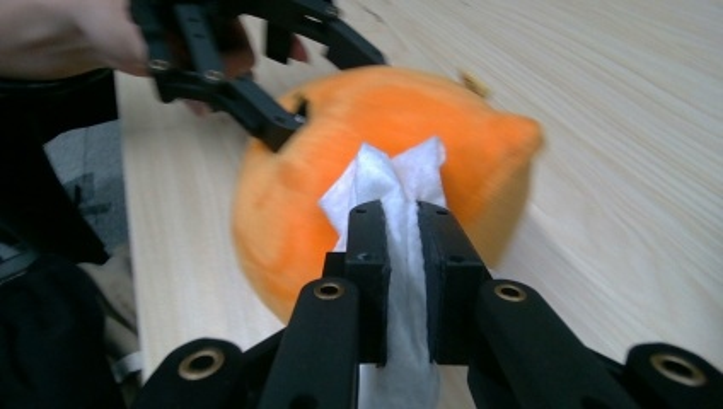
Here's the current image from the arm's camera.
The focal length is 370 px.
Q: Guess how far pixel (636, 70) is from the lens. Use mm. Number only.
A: 271
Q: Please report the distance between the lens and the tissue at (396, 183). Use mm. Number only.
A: 97
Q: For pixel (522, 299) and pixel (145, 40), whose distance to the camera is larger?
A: pixel (145, 40)
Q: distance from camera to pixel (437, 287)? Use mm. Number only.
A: 73
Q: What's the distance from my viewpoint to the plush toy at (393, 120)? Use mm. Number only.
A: 142
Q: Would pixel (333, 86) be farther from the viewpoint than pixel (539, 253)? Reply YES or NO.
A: NO.
